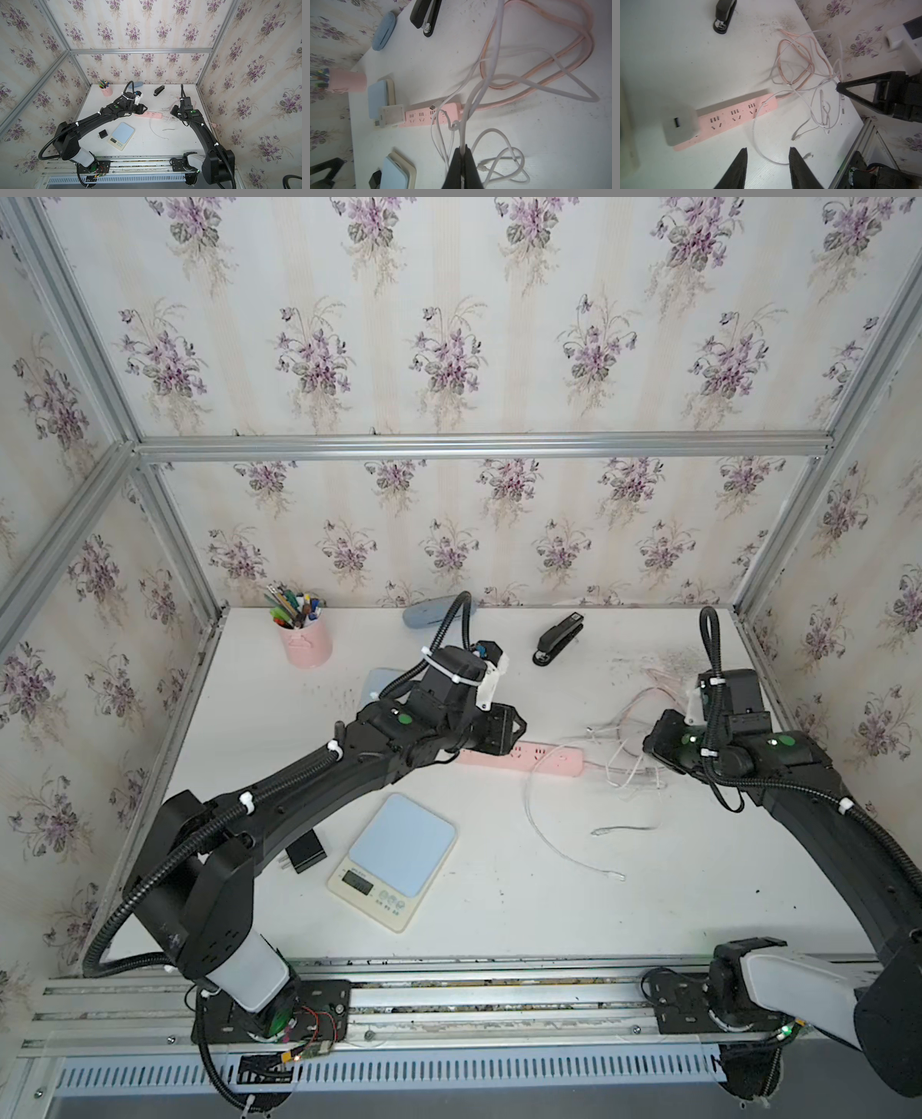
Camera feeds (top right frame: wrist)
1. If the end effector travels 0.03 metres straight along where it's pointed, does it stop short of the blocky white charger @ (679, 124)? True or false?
True.
